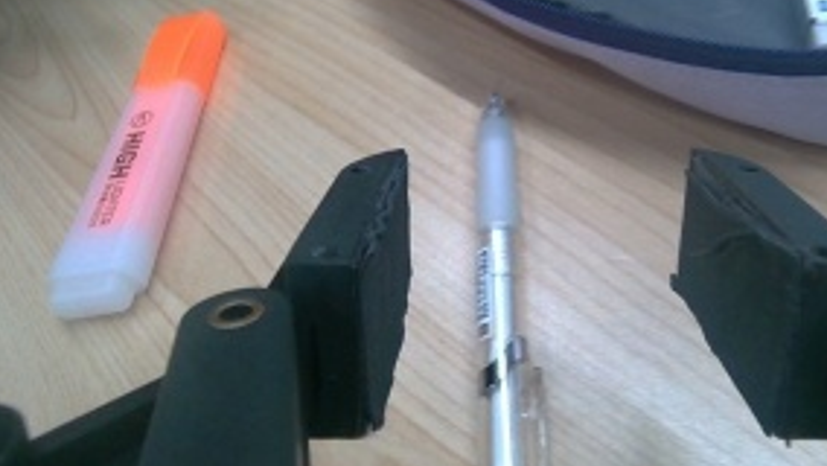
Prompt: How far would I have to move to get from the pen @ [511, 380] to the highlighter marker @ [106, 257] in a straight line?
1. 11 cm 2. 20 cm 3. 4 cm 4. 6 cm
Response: 1

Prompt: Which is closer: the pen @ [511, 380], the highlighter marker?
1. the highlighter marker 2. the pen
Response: 2

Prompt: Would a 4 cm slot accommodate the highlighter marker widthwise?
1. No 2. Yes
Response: 2

